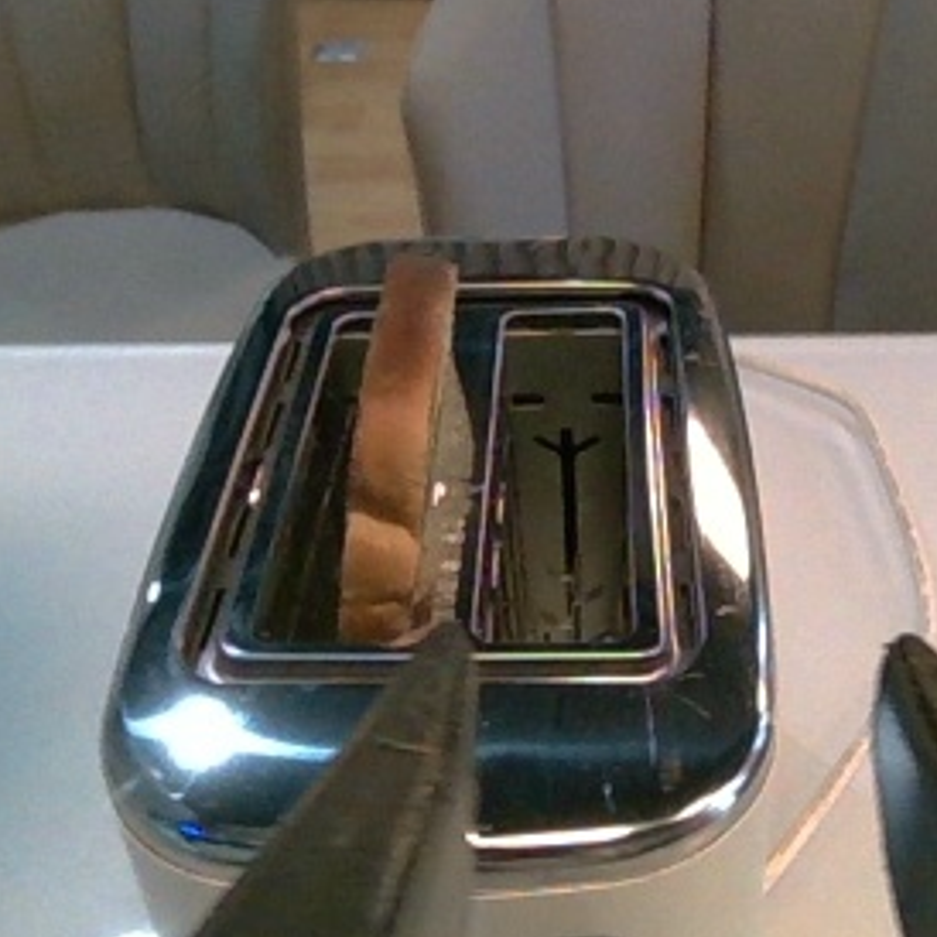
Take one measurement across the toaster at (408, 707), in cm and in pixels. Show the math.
Physical size ≈ 14.7 cm
Edge pixels: (107, 707), (771, 707)
Size in the image = 771 - 107 = 664 px
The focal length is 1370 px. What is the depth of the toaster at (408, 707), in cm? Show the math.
Depth = focal length * physical size / size in the image = 1370 * 14.7 / 664 = 30.3 cm
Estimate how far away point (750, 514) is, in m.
0.351
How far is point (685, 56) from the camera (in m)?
1.139
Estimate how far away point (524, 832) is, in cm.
27.1
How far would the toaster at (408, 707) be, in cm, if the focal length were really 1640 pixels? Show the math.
Depth = focal length * physical size / size in the image = 1640 * 14.7 / 664 = 36.3 cm
